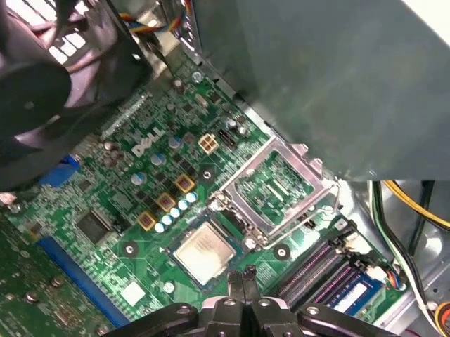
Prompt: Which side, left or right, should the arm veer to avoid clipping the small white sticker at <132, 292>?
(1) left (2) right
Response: 2

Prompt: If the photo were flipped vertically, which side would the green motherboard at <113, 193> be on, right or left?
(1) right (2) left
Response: 2

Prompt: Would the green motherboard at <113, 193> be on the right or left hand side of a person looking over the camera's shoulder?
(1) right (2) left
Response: 2

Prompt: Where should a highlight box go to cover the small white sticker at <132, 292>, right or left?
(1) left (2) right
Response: 1

